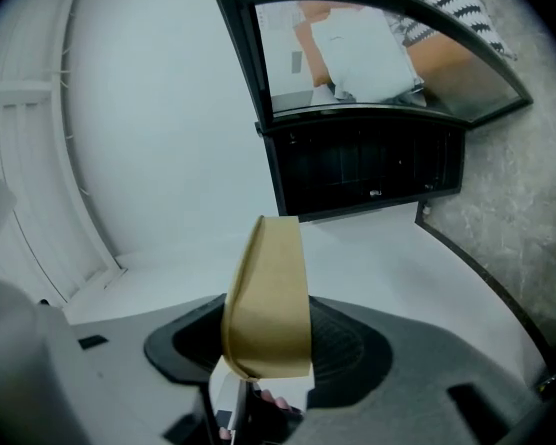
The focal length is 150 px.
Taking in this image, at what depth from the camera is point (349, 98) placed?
1.604 feet

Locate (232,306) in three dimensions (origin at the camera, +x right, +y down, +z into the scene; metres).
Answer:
(-0.026, 0.049, 0.077)

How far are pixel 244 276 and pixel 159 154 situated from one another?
1.073m

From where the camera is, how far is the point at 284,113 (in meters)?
0.383

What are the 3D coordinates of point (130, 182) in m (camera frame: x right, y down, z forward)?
(-1.063, -0.302, 0.792)

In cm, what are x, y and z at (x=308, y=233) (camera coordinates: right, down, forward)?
(19.1, 6.8, 93.7)

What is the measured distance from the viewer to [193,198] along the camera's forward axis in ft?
2.869

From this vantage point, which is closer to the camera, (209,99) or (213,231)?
(209,99)

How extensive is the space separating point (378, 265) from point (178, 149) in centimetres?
131.5

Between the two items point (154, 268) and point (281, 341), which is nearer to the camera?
point (281, 341)

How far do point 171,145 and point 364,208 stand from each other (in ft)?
3.539

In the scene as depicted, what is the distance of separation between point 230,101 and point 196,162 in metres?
0.395

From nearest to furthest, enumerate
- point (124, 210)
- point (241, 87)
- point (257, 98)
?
1. point (257, 98)
2. point (241, 87)
3. point (124, 210)

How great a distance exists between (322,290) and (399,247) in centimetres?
55.6

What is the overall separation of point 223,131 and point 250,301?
0.892 m

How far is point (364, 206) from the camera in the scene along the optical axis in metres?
0.571

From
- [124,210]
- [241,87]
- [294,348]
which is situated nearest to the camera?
[294,348]

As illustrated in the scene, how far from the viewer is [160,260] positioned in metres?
1.049

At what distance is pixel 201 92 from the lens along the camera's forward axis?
0.621 meters

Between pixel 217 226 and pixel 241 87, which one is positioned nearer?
pixel 241 87

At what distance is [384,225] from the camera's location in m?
0.921

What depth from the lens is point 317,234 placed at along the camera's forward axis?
3.078 feet

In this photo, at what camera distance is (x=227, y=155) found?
783mm
